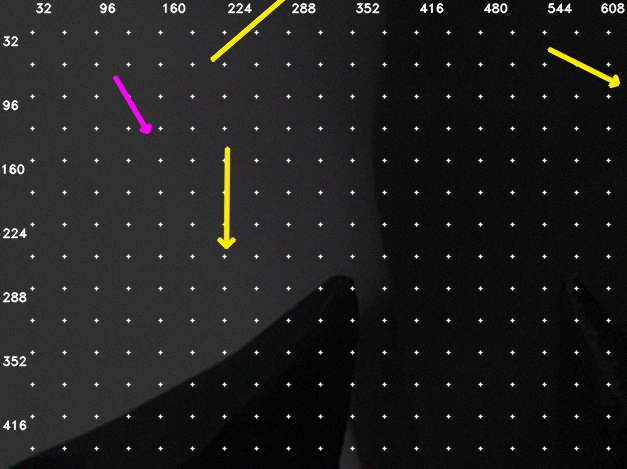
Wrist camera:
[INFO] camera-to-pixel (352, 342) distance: 6 inches
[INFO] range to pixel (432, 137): 9 inches
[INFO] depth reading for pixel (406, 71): 8 inches
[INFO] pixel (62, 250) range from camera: 9 inches
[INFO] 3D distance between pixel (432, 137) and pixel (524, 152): 1 inch
